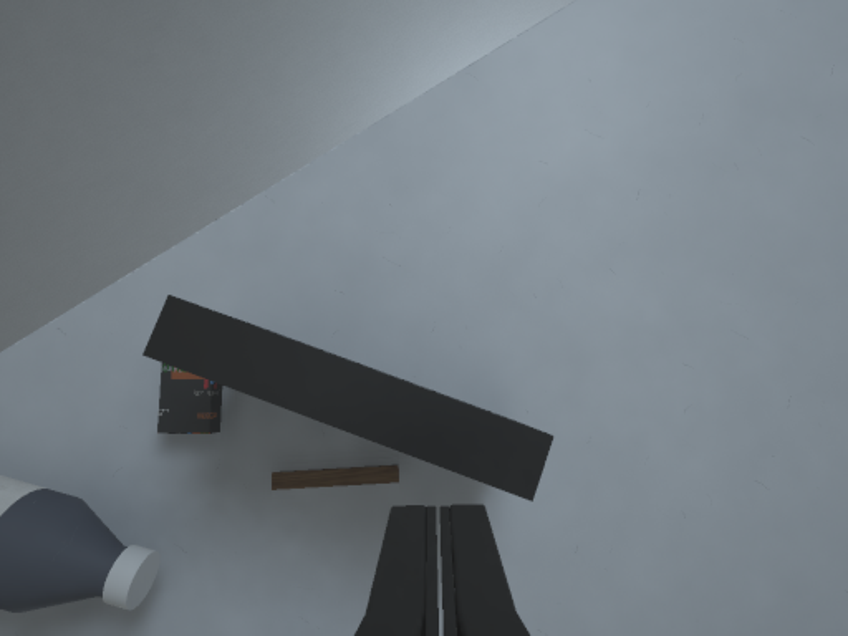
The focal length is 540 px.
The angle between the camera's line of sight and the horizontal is 83°.
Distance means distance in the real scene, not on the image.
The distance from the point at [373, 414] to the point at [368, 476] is 12 centimeters.
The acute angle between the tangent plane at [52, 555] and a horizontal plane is 33°.
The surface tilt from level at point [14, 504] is 59°.
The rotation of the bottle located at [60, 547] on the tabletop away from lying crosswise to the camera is 15°.
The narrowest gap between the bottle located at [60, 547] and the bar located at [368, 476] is 7 centimeters.
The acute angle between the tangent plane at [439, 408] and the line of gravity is 90°.
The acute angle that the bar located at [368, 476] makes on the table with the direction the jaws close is 2°.
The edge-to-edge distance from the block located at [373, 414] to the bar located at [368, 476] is 2 centimeters.
